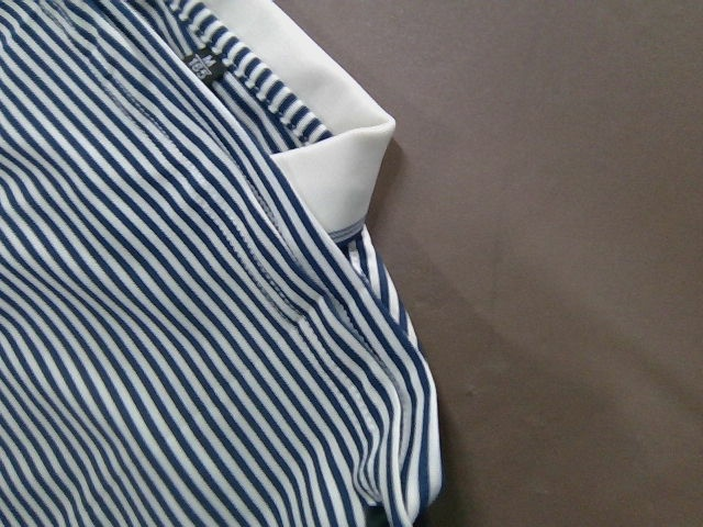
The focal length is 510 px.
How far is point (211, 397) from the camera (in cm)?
18.9
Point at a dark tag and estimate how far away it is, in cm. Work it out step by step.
Pixel: (203, 63)
Endpoints: (194, 74), (217, 55)
Size in the image = √((217 - 194)² + (74 - 55)²) = 30 px
Physical size ≈ 1.2 cm
Depth = focal length · physical size / size in the image = 510 · 1.2 / 30 = 20.4 cm
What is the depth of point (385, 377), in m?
0.178
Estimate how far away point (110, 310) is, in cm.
19.9
